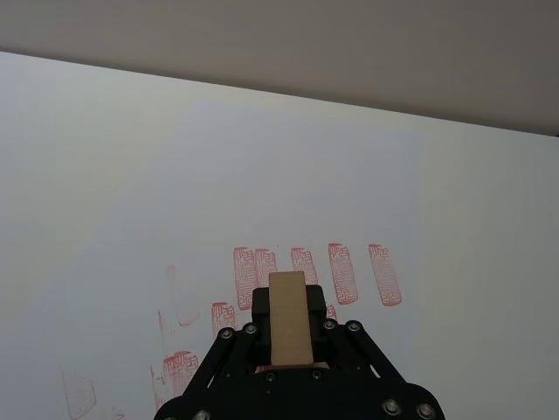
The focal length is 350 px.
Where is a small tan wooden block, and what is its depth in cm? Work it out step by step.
Pixel: (290, 330)
Opposite edges: (270, 319), (307, 317)
Apparent size = √((307 − 270)² + (319 − 317)²) = 37 px
Physical size ≈ 1.7 cm
Distance = focal length × physical size / apparent size = 350 × 1.7 / 37 = 16.1 cm
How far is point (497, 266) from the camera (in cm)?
21.1
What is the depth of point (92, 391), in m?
0.169
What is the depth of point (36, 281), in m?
0.210
